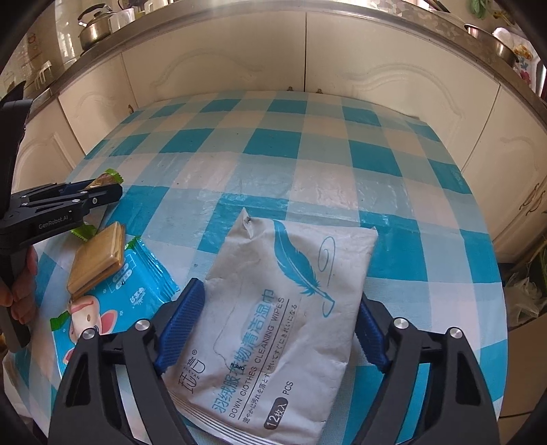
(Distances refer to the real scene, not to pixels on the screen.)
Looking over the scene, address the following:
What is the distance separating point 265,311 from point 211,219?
0.085 meters

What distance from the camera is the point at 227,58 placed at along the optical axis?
0.935 feet

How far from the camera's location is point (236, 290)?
0.349 feet

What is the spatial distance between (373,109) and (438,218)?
0.230 m

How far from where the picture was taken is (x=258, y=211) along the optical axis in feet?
0.520

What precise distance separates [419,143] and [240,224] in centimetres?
27.3

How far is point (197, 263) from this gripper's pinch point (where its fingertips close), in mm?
55

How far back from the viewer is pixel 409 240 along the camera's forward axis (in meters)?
0.140

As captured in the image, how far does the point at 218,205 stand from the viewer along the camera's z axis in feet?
0.536

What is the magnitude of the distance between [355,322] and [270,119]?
253mm

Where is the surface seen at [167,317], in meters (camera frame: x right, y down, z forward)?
(-0.046, 0.038, 0.075)

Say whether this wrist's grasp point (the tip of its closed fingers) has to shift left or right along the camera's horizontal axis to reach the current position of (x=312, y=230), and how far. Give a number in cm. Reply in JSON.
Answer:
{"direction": "right", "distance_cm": 2.0}

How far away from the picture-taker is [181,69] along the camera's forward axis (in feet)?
0.999

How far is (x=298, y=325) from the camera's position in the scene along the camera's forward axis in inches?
3.65

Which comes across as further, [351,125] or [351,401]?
[351,125]

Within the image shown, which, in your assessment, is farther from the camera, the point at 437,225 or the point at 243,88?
the point at 243,88

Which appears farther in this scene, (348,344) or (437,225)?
(437,225)

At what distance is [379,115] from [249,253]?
1.013 ft

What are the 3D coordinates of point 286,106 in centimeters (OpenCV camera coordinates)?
(1.7, -18.0, 28.0)

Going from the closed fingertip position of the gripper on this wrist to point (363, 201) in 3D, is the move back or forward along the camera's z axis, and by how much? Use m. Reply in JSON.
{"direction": "forward", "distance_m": 0.035}

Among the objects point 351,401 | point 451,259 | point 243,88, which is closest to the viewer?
point 351,401

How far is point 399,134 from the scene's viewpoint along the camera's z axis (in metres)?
0.239

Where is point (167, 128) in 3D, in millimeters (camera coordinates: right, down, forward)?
(-160, -145, 258)

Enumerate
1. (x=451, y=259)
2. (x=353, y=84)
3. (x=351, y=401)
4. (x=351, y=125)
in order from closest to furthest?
1. (x=351, y=401)
2. (x=451, y=259)
3. (x=351, y=125)
4. (x=353, y=84)

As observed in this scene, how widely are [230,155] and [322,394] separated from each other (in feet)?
0.693

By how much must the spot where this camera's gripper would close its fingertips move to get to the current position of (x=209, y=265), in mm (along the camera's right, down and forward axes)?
(-44, -11, 3)

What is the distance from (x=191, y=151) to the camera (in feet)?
0.698
